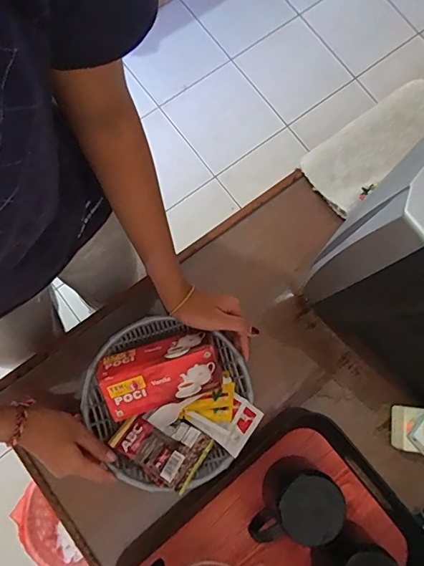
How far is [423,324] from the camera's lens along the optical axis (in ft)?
1.375

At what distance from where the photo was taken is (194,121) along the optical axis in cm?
146.8

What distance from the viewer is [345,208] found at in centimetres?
64.9

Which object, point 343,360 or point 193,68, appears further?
point 193,68

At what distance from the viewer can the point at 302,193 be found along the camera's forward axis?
676mm

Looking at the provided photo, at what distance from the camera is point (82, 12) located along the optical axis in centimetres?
25.4

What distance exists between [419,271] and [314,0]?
1632mm

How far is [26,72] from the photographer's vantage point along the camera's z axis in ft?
0.768

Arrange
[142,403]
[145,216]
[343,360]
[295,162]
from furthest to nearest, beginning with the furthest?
[295,162] > [343,360] > [142,403] > [145,216]

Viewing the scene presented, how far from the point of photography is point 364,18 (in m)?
1.594

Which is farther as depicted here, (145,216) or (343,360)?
(343,360)

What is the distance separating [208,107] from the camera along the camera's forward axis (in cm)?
148.3

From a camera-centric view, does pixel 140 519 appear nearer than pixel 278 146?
Yes

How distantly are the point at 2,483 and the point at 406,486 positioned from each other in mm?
1137

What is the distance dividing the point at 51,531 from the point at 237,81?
1.421 metres

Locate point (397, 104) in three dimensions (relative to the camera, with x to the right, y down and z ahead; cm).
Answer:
(29.1, -28.0, 70.5)

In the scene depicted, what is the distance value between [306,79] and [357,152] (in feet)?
3.182

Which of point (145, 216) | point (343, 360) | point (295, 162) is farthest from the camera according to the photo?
point (295, 162)

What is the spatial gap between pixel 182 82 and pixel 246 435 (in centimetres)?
128.5

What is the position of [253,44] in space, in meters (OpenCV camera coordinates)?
(0.141, -0.821, 1.540)

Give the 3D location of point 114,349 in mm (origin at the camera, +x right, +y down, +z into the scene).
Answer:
(-125, 85, 578)

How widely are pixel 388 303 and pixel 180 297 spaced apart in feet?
0.777

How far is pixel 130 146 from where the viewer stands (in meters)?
0.441
